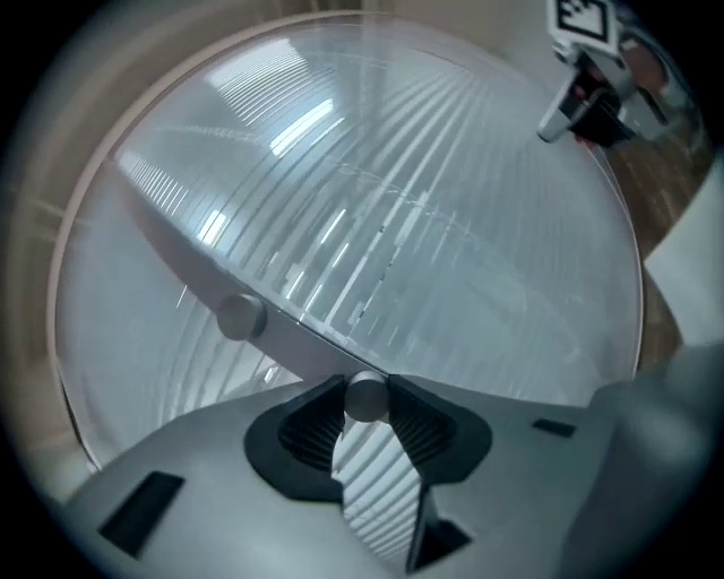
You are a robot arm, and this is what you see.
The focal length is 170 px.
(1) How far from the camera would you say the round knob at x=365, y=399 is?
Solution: 0.102 m.
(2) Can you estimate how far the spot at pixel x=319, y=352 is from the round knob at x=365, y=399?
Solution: 0.044 m.
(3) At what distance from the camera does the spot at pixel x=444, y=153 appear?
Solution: 0.170 m.
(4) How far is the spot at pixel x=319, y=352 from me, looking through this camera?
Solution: 0.106 m.
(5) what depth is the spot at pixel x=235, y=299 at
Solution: 0.091 m.
